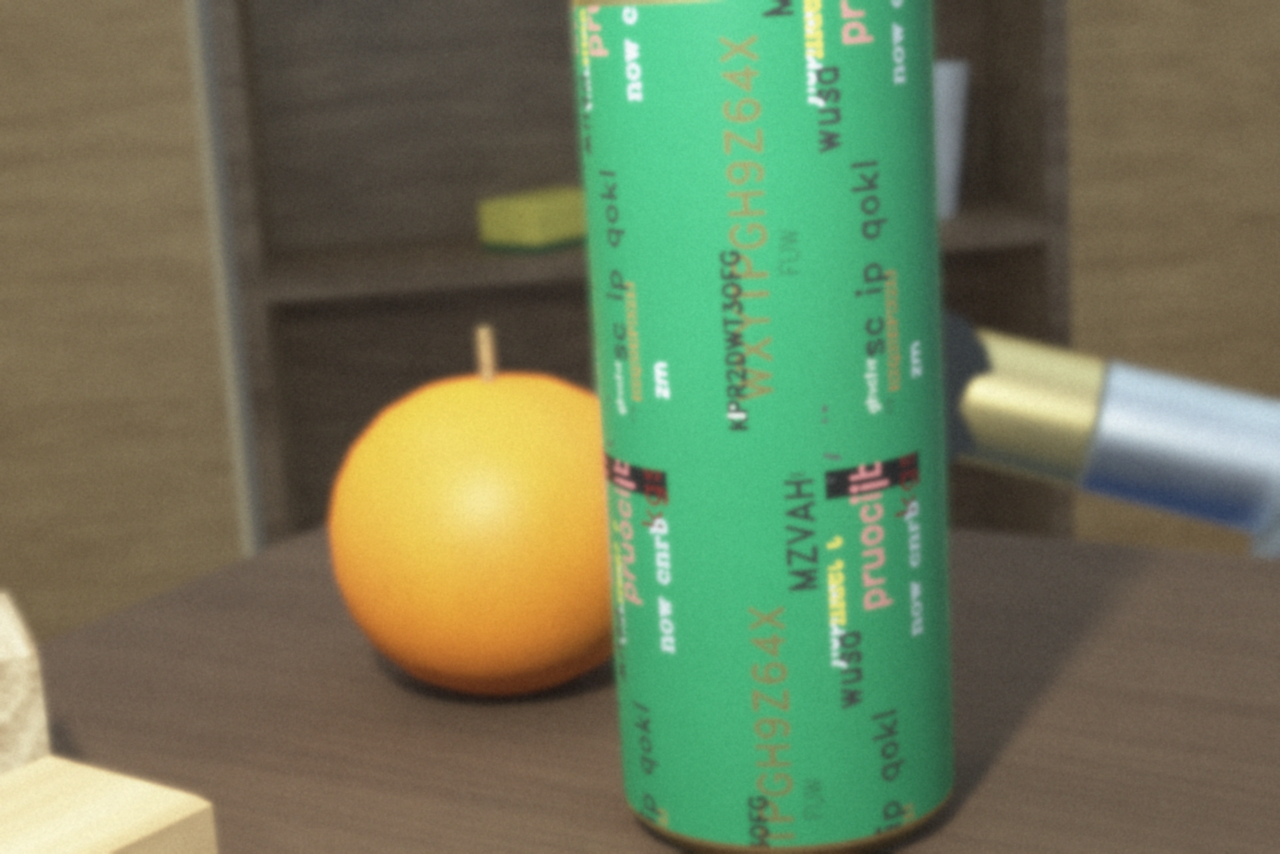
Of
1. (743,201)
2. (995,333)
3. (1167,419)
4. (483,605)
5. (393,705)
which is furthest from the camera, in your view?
(995,333)

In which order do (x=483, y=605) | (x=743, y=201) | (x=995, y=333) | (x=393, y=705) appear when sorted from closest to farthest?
(x=743, y=201), (x=483, y=605), (x=393, y=705), (x=995, y=333)

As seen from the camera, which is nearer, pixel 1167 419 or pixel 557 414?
pixel 557 414

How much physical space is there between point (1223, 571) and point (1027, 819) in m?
0.138

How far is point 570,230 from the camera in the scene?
5.001 ft

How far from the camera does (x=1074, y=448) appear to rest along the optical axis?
686 millimetres

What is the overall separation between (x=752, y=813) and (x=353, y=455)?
119 mm

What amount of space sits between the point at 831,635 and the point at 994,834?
1.82 inches

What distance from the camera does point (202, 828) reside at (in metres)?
0.271

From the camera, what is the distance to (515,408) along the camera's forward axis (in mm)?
379

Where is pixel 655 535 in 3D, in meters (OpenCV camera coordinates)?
(0.002, 0.016, 0.308)

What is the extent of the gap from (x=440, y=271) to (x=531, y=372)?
0.201m

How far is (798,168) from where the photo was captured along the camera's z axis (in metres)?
0.288

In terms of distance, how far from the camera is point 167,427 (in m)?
2.600

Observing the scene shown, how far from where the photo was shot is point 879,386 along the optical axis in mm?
299

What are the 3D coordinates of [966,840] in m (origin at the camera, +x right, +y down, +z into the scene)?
(0.050, 0.064, 0.320)

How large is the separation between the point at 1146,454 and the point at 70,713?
39.5 centimetres

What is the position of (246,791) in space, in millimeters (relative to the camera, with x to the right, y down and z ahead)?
(-68, 63, 357)

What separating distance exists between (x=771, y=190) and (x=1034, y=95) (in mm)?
1287

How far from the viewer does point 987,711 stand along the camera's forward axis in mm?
373

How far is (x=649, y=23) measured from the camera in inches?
11.36

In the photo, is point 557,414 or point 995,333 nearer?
point 557,414
